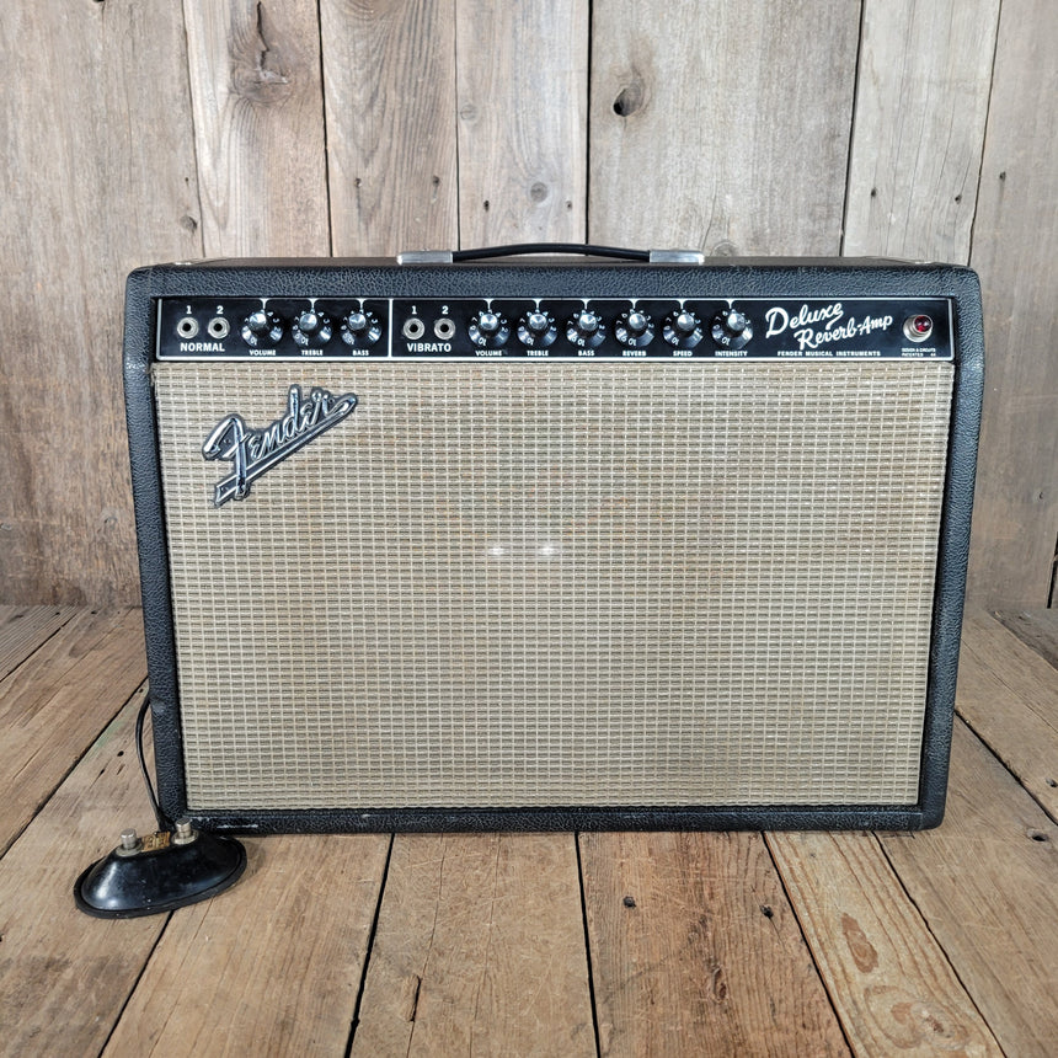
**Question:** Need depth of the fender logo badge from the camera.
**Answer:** 1.21 meters

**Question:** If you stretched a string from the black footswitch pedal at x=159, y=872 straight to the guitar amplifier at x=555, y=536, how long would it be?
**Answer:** 0.38 meters

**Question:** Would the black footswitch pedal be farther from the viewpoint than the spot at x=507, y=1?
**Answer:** no

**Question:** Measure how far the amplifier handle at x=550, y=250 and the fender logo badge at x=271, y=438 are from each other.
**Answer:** 0.26 meters

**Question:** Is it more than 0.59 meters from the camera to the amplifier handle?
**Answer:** yes

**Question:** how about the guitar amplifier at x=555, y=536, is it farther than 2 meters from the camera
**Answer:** no

